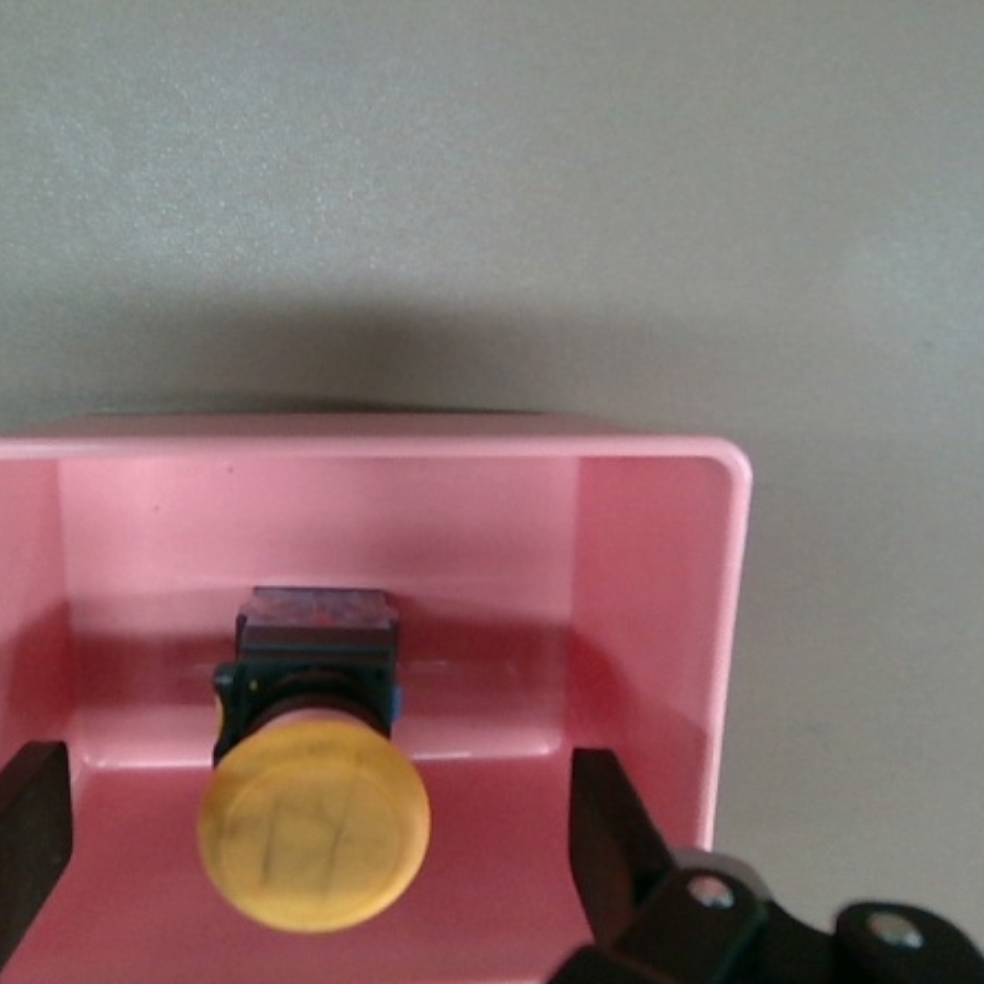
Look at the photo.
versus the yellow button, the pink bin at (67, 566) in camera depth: farther
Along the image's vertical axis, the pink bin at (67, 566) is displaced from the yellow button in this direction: up.
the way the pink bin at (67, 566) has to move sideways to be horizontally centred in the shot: right.
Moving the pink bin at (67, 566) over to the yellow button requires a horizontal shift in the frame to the right.
